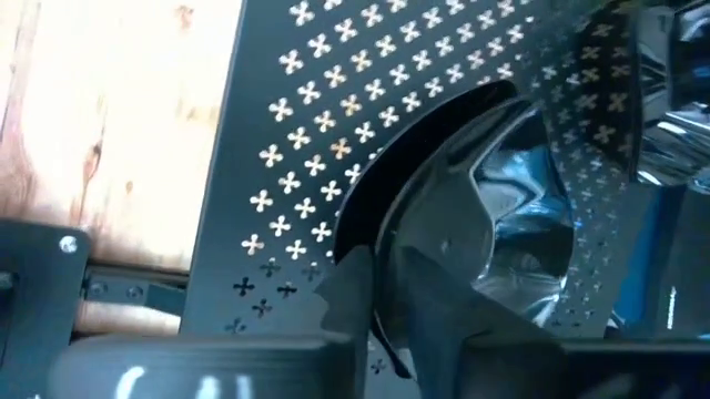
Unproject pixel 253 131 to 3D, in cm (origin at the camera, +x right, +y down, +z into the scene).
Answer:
(-3.6, -2.4, 12.3)

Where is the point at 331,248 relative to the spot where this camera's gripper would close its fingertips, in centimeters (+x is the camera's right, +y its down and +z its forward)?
(-2.1, -0.1, 3.2)

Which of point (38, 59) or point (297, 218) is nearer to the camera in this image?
point (297, 218)

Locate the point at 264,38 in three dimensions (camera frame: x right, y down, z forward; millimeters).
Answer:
(-31, -54, 118)

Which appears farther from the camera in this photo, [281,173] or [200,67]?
[200,67]

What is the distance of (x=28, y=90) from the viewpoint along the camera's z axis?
0.216 m

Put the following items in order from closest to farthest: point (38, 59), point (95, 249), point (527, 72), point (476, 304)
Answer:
point (476, 304), point (527, 72), point (38, 59), point (95, 249)

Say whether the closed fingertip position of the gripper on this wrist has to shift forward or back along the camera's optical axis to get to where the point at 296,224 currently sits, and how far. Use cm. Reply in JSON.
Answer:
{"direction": "forward", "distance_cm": 2.6}

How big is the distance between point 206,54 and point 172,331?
0.652 ft

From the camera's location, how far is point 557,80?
0.498 ft

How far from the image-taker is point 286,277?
13.9 centimetres

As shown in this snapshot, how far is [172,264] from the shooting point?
266 millimetres

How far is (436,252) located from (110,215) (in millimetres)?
238

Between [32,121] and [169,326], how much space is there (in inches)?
6.25

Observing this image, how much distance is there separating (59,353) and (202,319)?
0.175 meters

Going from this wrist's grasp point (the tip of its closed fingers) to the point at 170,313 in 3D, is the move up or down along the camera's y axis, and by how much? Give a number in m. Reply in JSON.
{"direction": "down", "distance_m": 0.058}

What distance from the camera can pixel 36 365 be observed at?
0.225 metres

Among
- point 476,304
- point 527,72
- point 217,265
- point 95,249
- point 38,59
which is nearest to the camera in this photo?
point 476,304

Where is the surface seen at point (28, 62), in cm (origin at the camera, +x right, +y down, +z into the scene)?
(-19.8, -8.4, 21.4)

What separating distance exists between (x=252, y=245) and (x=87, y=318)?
7.58 inches

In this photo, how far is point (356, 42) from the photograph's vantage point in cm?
12.9

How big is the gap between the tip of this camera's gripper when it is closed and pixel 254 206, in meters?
0.054

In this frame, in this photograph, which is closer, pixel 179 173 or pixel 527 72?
pixel 527 72

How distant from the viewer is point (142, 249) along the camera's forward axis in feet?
0.843

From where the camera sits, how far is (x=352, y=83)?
131 millimetres

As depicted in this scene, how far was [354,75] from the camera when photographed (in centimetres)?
13.1

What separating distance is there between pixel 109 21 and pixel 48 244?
14.3 cm
